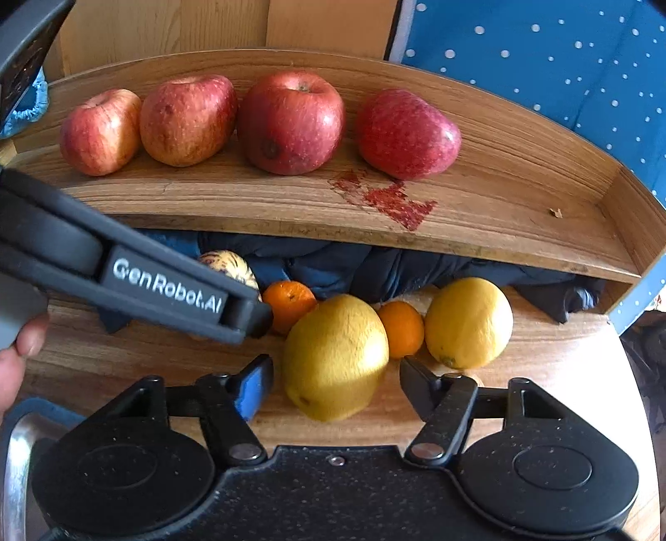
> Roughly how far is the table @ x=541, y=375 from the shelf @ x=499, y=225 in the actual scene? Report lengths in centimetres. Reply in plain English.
It's about 12.1 cm.
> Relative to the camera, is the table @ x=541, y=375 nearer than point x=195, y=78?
no
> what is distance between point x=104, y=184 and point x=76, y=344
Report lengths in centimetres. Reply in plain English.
Close to 11.0 cm.
